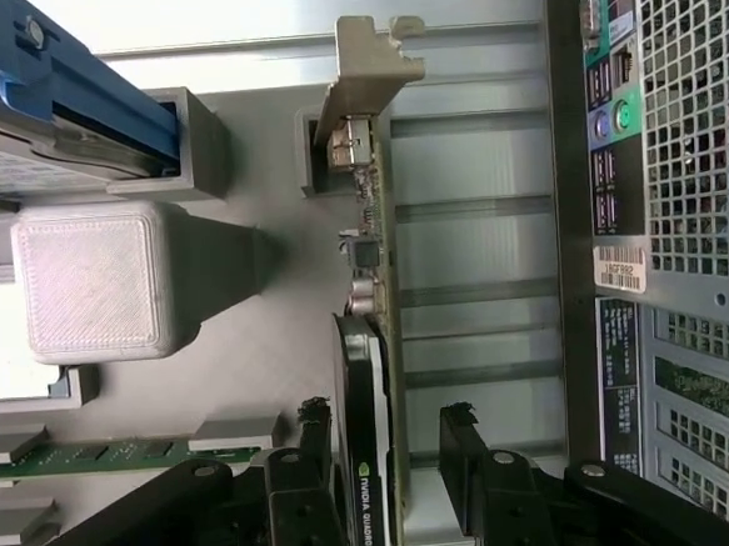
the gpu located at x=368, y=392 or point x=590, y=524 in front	Point x=590, y=524
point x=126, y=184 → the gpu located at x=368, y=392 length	0.117m
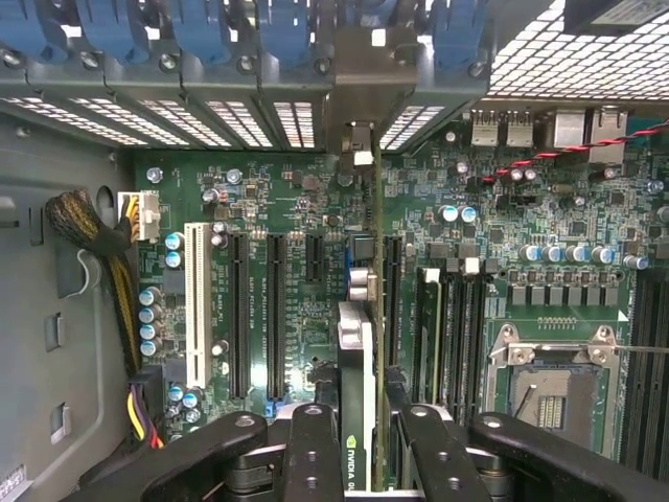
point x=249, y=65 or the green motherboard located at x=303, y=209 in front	Point x=249, y=65
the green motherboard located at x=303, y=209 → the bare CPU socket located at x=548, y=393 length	0.173m
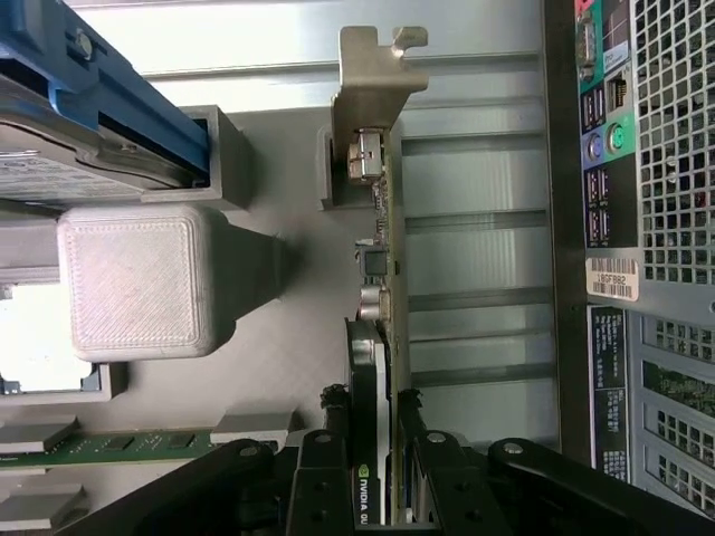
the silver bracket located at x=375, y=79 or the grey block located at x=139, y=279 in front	The grey block
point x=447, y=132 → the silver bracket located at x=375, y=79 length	0.113m
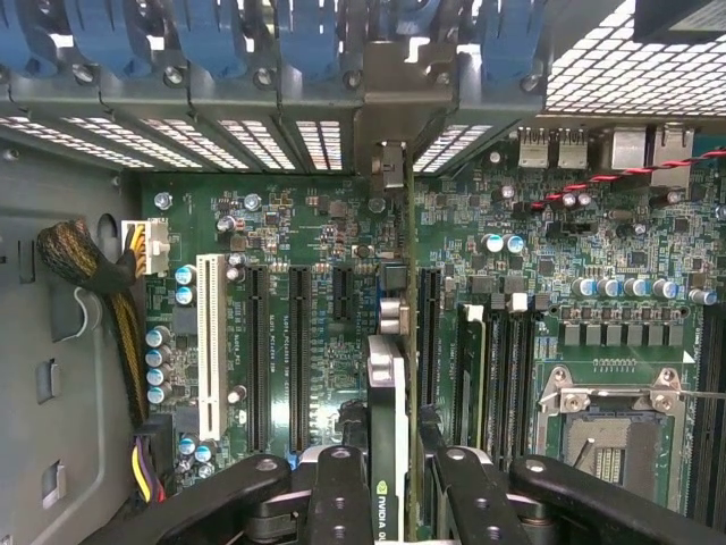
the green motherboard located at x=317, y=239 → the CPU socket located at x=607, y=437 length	0.176m
